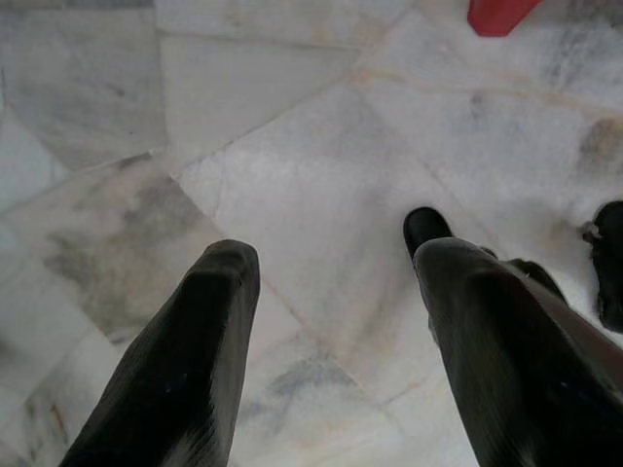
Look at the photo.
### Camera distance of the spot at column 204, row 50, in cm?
65.6 cm.

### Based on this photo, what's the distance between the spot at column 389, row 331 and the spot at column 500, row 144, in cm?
35.0 cm.

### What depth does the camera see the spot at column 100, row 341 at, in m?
0.750 m.

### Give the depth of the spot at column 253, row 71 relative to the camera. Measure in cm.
65.0 cm.

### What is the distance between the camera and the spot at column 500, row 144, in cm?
61.9 cm.

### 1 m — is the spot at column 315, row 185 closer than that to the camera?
Yep.

